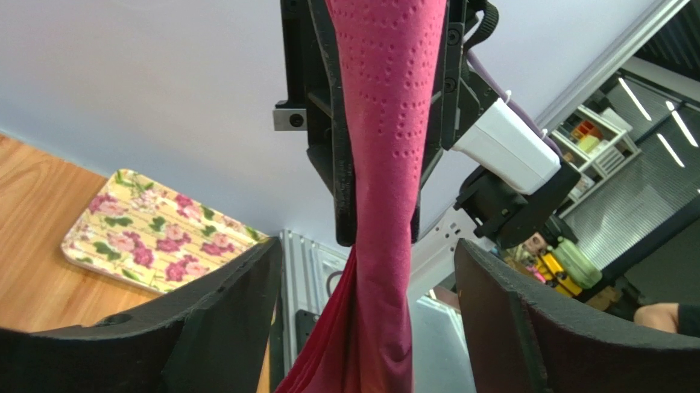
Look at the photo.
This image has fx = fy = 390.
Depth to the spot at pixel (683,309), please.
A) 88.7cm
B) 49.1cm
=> A
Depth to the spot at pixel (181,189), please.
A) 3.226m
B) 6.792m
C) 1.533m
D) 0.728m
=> D
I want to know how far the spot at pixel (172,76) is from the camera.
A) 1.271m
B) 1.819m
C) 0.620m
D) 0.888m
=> C
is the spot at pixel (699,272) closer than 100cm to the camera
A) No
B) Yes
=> A
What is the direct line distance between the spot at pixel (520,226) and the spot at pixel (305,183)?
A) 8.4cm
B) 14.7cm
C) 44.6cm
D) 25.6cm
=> C
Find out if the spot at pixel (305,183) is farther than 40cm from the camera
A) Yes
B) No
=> A
